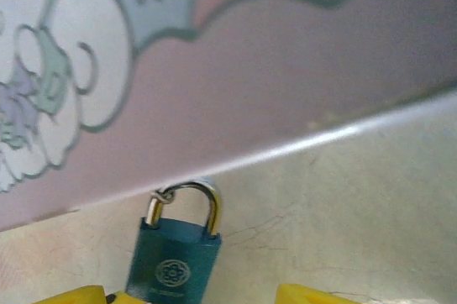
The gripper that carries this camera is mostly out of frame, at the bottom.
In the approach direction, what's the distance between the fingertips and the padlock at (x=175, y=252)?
Still 1.4 cm.
